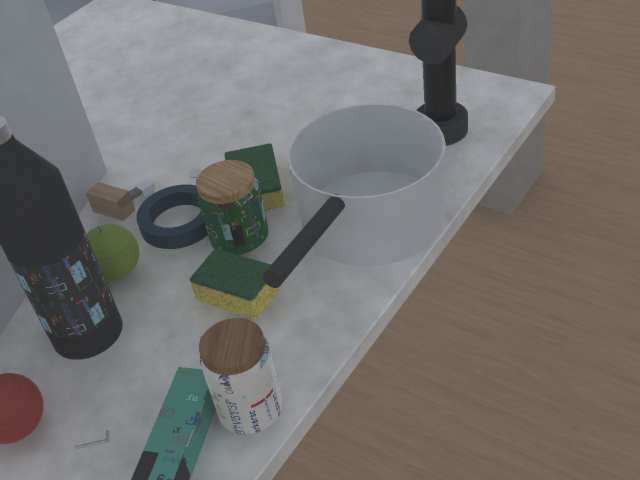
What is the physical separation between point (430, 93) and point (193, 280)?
1.439 ft

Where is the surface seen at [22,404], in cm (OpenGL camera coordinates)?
(-31.7, -17.5, -88.3)

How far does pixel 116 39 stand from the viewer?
1.60 m

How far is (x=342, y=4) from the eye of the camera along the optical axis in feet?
11.90

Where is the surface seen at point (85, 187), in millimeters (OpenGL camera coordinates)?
(-345, 77, -1220)

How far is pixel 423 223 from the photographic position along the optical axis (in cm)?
103.5

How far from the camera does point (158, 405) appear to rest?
93.1cm

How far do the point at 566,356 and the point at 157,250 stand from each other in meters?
1.29

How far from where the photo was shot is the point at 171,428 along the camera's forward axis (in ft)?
2.81

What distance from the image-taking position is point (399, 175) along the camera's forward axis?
1177mm

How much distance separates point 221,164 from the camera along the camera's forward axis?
42.43 inches

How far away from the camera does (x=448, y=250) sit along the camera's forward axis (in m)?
2.40

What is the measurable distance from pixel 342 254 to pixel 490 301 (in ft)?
4.17

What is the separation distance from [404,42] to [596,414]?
1854 mm

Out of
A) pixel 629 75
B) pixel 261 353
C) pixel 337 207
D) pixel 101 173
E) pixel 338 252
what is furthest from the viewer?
pixel 629 75

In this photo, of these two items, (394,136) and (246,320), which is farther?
(394,136)

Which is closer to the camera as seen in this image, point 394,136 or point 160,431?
point 160,431

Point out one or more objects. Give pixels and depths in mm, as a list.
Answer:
- jar (232, 207): 1040 mm
